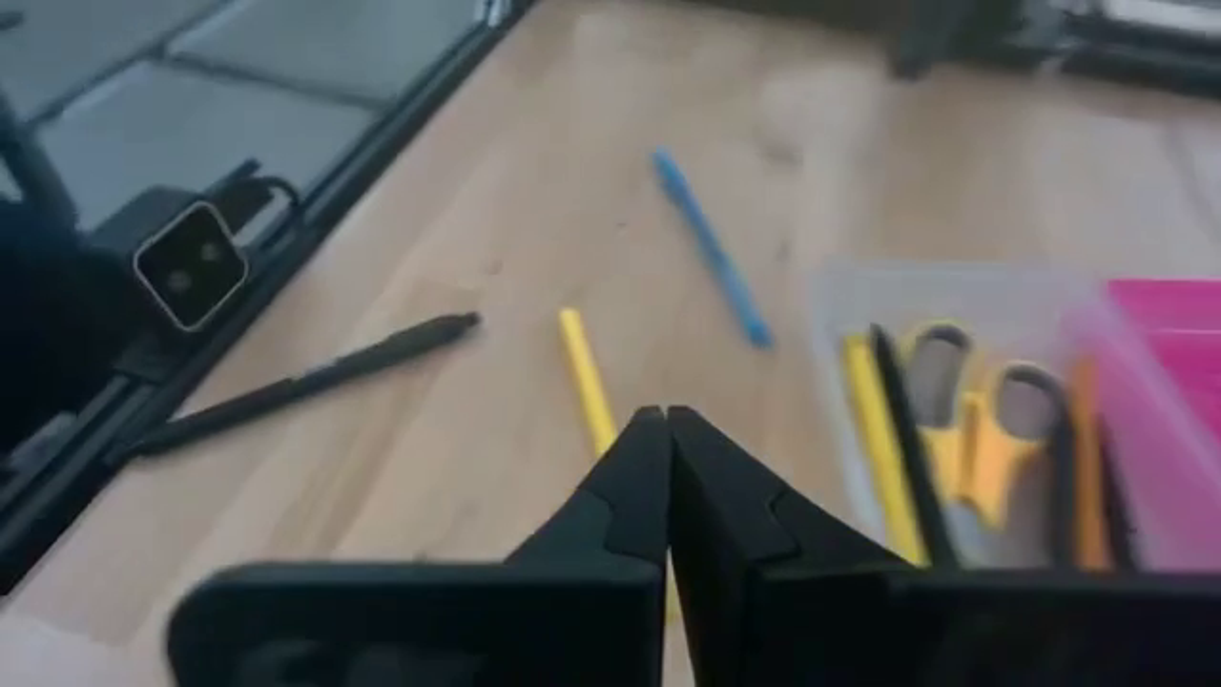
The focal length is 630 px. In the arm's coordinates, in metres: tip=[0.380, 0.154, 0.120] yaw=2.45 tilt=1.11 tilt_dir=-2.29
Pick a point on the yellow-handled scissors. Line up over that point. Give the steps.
Yellow-handled scissors: pixel (970, 409)
Going straight down, the gripper lands at: (625, 664)
Gap right in the picture: about 0.146 m
Gap up in the picture: about 0.095 m
Picture right, in the arm's axes = (cos(yaw), sin(yaw)) = (cos(2.45), sin(2.45)) = (-0.770, 0.638)
Picture up, in the arm's axes = (-sin(yaw), cos(yaw)) = (-0.638, -0.770)
Move = gap right * picture right + gap up * picture up = 0.146 * (-0.770, 0.638) + 0.095 * (-0.638, -0.770) = (-0.173, 0.020) m
Goal = tip + move = (0.380, 0.154) + (-0.173, 0.020) = (0.207, 0.174) m
Length of the move = sqrt((-0.173)^2 + 0.020^2) = 0.174 m
Lined up to begin with (within 0.02 m)? 0.174 >= 0.02, so no
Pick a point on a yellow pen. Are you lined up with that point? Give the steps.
Yellow pen: pixel (586, 378)
Going straight down, the gripper lands at: (625, 664)
Gap right in the picture: about -0.015 m
Gap up in the picture: about 0.107 m
Picture right, in the arm's axes = (cos(yaw), sin(yaw)) = (cos(2.45), sin(2.45)) = (-0.770, 0.638)
Picture up, in the arm's axes = (-sin(yaw), cos(yaw)) = (-0.638, -0.770)
Move = gap right * picture right + gap up * picture up = -0.015 * (-0.770, 0.638) + 0.107 * (-0.638, -0.770) = (-0.057, -0.092) m
Goal = tip + move = (0.380, 0.154) + (-0.057, -0.092) = (0.323, 0.062) m
Length of the move = sqrt((-0.057)^2 + (-0.092)^2) = 0.108 m
Lined up (within 0.02 m)? 0.108 >= 0.02, so no
